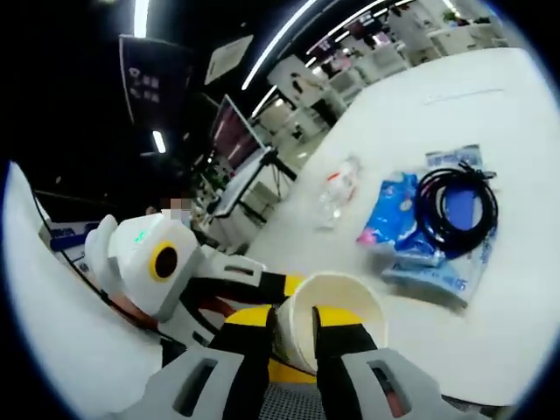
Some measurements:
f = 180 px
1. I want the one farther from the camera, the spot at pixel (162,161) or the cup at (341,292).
The spot at pixel (162,161).
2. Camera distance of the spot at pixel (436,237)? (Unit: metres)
Approximately 0.150 metres.
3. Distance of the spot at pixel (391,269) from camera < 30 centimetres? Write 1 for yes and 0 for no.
1
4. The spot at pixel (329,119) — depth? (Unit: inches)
Approximately 115.8 inches.
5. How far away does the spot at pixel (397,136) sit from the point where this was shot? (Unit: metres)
Approximately 0.347 metres.
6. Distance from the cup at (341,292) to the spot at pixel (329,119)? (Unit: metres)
Approximately 3.441 metres.
